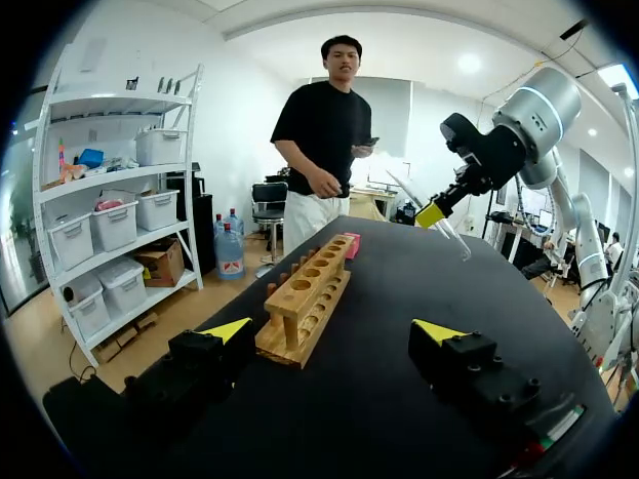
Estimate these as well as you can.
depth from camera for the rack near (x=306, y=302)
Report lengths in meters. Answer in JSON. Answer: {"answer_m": 0.20}
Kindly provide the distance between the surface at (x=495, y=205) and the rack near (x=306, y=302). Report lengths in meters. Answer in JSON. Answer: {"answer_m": 3.00}
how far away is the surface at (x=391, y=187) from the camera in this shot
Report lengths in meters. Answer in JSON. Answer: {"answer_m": 2.67}
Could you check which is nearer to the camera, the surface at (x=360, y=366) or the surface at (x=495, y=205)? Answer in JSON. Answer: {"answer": "surface at (x=360, y=366)"}
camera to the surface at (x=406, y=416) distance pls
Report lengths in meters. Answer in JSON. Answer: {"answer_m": 0.14}
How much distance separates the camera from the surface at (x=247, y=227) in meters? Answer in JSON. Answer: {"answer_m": 2.84}
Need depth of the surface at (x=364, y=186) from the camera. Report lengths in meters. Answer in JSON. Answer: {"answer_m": 2.77}
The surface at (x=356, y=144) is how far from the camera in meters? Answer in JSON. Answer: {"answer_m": 0.95}
